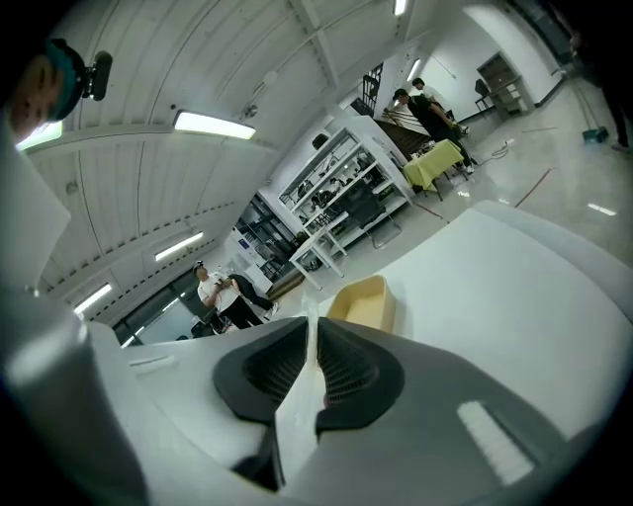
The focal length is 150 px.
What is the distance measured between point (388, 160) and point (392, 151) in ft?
7.225

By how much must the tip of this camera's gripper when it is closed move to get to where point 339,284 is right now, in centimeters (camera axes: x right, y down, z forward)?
(37.9, 51.6, 211.8)

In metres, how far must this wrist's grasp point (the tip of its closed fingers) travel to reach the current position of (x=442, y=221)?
2.018

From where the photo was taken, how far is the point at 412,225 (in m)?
1.881

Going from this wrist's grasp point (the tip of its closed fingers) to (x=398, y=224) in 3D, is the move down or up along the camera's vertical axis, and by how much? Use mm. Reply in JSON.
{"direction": "up", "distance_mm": 419}

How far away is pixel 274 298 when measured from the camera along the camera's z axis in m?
4.352

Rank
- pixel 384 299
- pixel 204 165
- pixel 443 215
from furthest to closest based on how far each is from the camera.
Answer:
pixel 204 165, pixel 443 215, pixel 384 299

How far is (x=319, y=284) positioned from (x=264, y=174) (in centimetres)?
300.6

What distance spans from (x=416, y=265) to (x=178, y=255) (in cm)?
506.8

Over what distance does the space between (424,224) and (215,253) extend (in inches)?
224.11

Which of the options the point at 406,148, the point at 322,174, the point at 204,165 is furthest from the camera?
the point at 406,148

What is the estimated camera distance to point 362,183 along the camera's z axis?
1.925 meters

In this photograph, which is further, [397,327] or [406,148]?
[406,148]

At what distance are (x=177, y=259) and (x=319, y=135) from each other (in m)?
4.861

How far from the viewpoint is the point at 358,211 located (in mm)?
2096

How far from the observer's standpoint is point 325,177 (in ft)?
8.485

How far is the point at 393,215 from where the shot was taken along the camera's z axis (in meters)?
2.675

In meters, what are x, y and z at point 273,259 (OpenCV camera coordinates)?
(-1.553, 0.460, 5.390)

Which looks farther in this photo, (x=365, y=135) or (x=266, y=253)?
(x=266, y=253)

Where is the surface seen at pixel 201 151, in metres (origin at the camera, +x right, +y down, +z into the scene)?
(-1.707, -1.429, 1.676)

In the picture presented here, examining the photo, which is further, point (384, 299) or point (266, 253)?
point (266, 253)

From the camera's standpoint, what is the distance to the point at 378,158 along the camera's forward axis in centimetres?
244.1

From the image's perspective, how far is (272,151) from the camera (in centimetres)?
290.8

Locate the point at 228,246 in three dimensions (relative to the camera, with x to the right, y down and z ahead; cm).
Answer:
(-312.5, -1.5, 495.4)

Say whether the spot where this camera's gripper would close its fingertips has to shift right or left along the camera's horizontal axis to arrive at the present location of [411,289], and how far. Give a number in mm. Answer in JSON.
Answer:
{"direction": "right", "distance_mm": 167}

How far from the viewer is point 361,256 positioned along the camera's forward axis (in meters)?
2.408

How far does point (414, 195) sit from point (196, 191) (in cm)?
423.3
